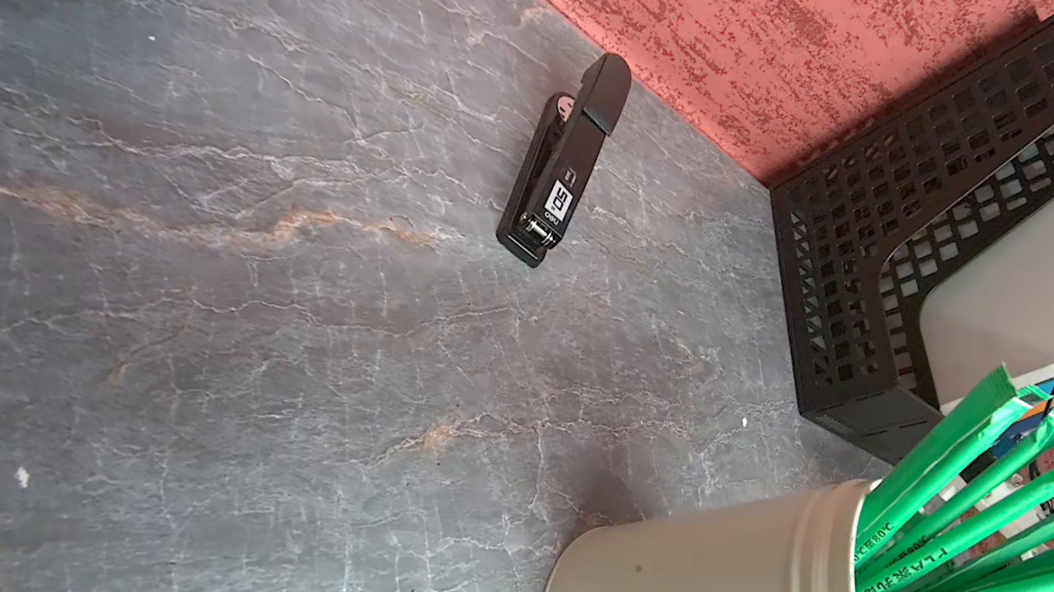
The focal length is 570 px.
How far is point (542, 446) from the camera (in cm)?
31.2
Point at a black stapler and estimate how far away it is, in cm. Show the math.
Pixel: (575, 122)
Edge pixels: (514, 253), (609, 54)
Size in the image = sqrt((609 - 514)^2 + (253 - 54)^2) = 221 px
Actual size: about 14.4 cm
Depth = focal length * actual size / size in the image = 570 * 14.4 / 221 = 37.1 cm
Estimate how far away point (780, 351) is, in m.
0.54
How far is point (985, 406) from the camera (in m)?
0.17
